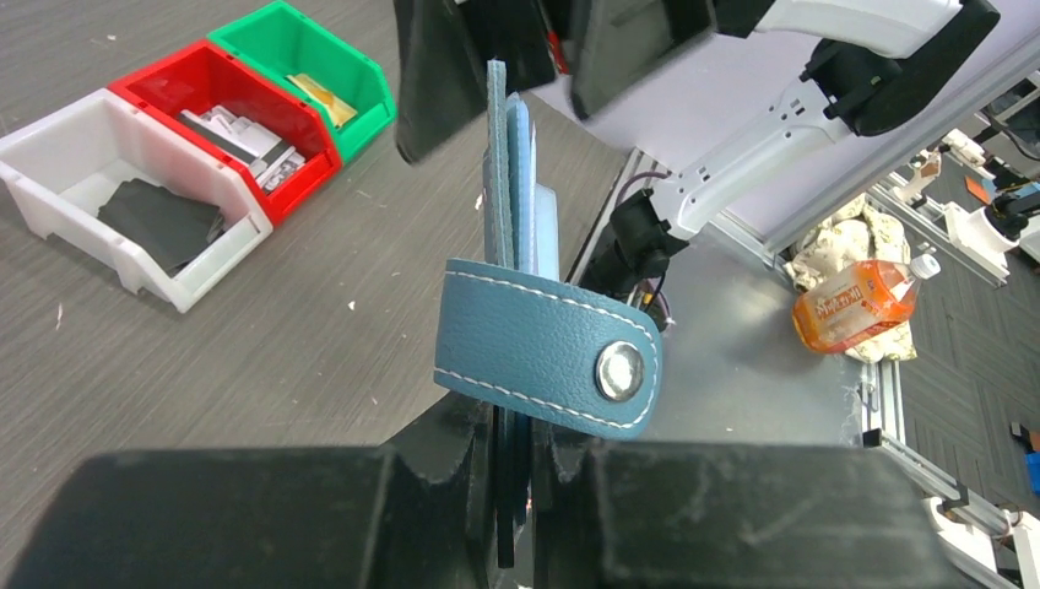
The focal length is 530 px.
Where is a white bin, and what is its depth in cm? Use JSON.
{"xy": [96, 146], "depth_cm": 49.1}
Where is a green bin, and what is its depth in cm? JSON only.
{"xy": [276, 39], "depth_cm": 63.5}
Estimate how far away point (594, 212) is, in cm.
79.1
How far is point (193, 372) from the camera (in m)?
0.461
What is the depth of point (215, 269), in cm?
47.8
